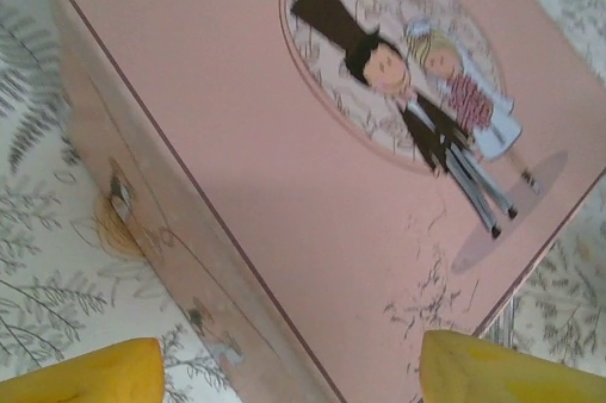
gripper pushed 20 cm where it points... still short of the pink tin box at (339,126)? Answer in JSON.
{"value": false}
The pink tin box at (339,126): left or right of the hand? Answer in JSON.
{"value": "right"}
